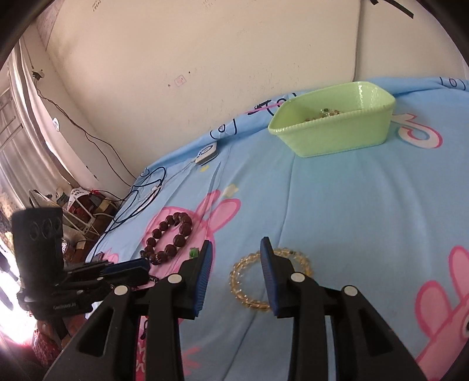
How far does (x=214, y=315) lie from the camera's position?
0.431ft

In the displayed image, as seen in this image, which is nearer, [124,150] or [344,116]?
[344,116]

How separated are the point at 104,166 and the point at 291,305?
35.60 inches

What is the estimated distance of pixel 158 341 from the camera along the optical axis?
4.2cm

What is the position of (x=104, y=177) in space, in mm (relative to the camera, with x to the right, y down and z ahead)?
(-614, -110, 678)

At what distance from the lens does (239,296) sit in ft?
0.440

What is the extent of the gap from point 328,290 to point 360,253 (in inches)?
2.27

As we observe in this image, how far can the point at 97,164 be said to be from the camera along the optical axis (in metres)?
0.642

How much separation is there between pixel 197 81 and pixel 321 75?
0.291 meters

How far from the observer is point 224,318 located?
0.125m

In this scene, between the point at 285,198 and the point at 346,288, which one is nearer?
the point at 346,288

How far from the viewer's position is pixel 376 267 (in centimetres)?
9.0

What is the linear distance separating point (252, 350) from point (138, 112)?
0.653 m

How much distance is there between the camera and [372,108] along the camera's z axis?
0.418ft

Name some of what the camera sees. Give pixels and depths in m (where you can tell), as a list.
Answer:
- light green tub [336, 123]: 0.159 m
- white charger puck [207, 154]: 0.418 m
- brown bead bracelet [170, 234]
- gold bead bracelet [249, 293]
- blue cartoon bedspread [336, 204]: 0.147 m

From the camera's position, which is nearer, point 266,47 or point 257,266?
point 257,266

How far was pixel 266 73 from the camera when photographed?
31.0 cm

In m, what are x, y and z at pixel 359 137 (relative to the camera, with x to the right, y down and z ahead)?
(0.142, -0.073, 0.163)
